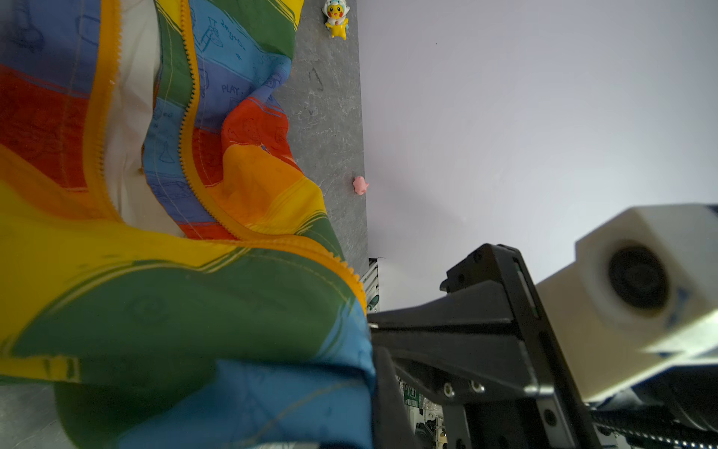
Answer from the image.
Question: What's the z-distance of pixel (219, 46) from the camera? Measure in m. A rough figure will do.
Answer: around 0.23 metres

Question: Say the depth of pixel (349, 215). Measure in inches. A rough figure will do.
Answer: around 23 inches

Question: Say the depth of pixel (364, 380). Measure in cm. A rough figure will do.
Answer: around 8 centimetres

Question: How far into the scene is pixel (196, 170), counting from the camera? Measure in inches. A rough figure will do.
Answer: around 8 inches

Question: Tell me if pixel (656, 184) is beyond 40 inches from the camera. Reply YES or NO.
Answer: NO

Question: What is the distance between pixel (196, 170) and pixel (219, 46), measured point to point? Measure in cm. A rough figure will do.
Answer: around 11 centimetres

